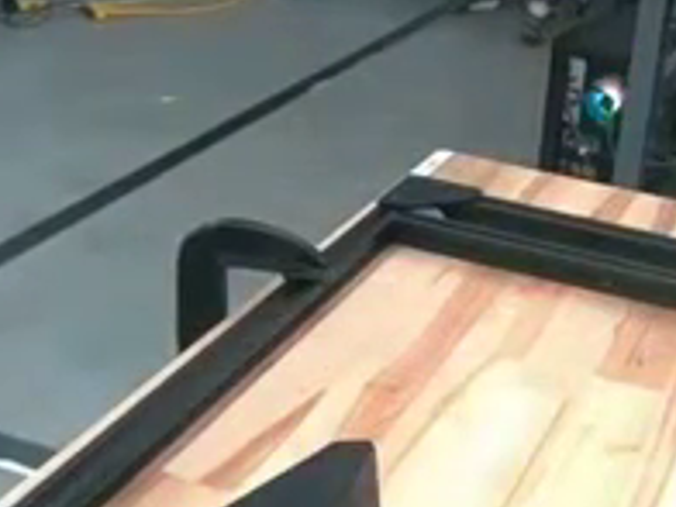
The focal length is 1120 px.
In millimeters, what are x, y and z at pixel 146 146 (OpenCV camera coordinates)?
(-515, -297, 3297)

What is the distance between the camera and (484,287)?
2.509 ft

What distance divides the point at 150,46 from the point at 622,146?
2.34 meters

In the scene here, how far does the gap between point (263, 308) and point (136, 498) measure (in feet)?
0.57

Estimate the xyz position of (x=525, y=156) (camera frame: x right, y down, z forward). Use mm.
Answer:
(559, -285, 3265)

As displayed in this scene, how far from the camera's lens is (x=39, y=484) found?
558mm

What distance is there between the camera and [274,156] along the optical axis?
3.24 meters

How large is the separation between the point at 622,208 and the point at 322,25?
3645mm

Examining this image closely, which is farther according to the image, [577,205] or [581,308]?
[577,205]

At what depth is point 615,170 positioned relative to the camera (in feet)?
7.79

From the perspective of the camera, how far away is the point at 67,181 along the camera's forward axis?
306.9 centimetres

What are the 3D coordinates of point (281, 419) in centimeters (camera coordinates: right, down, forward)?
(-2.9, 9.1, 63.0)

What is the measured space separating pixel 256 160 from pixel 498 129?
0.78m

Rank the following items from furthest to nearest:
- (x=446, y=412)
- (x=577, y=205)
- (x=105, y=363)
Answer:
(x=105, y=363), (x=577, y=205), (x=446, y=412)

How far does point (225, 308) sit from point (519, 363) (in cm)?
19.3

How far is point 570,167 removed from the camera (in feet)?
8.39

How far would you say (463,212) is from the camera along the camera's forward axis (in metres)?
0.84

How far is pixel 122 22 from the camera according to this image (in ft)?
14.28

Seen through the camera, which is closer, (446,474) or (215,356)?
(446,474)

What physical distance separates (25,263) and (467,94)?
5.414 feet

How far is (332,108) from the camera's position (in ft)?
11.79

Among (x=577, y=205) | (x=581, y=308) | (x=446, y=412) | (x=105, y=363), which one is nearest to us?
(x=446, y=412)

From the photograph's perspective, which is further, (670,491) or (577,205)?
(577,205)
